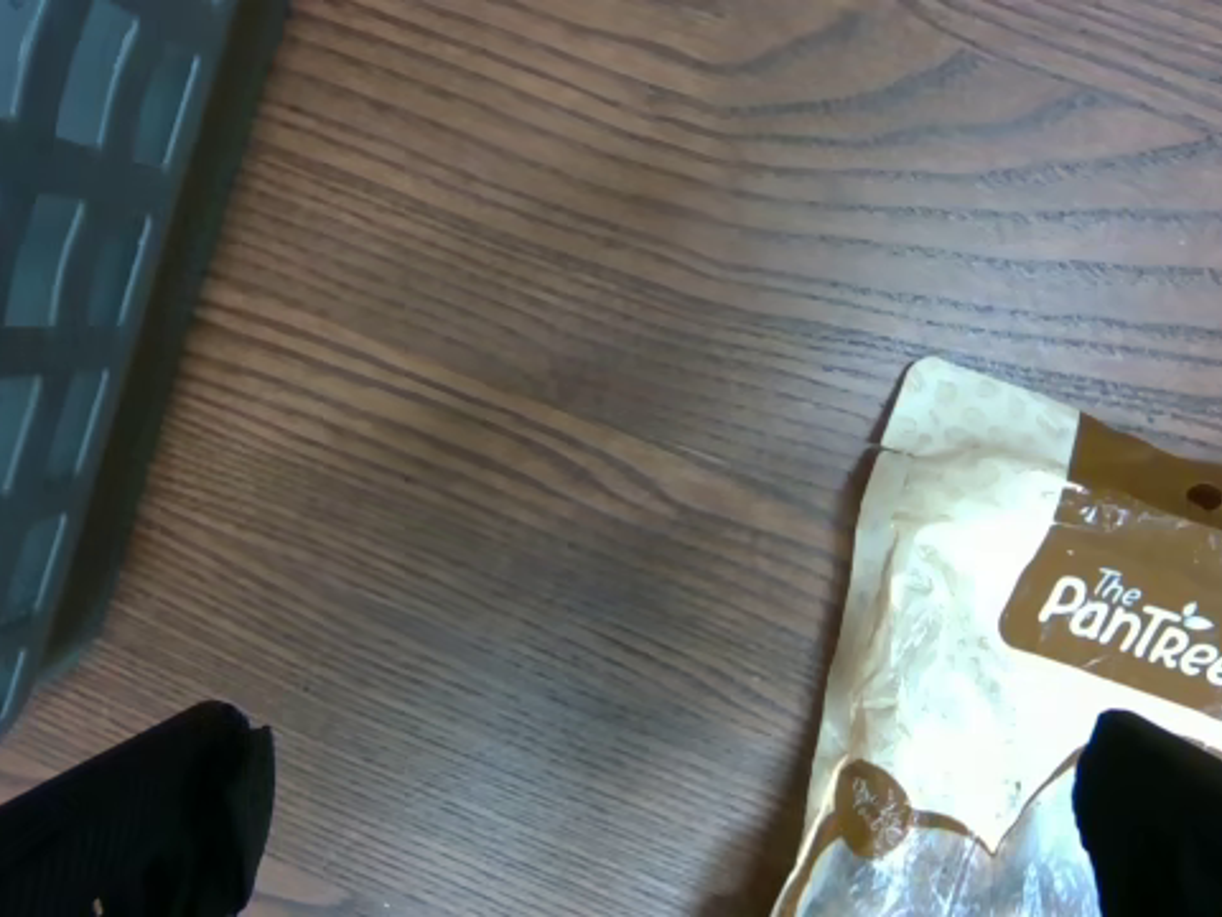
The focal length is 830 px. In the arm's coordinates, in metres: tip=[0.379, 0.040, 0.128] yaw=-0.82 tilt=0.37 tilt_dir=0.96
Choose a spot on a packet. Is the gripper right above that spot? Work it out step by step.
Packet: pixel (1093, 574)
Spot straight below the gripper: (688, 538)
Gap right in the image ≈ 0.100 m
Gap up in the image ≈ -0.003 m
Image right, in the arm's axes = (cos(yaw), sin(yaw)) = (cos(-0.82), sin(-0.82)) = (0.682, -0.731)
Image up, in the arm's axes = (-sin(yaw), cos(yaw)) = (0.731, 0.682)
Move = gap right * image right + gap up * image up = 0.100 * (0.682, -0.731) + (-0.003) * (0.731, 0.682) = (0.066, -0.075) m
New position = tip + move = (0.379, 0.040) + (0.066, -0.075) = (0.445, -0.035) m
Length of the move = sqrt(0.066^2 + (-0.075)^2) = 0.100 m
Lined up (within 0.02 m)? 0.100 >= 0.02, so no
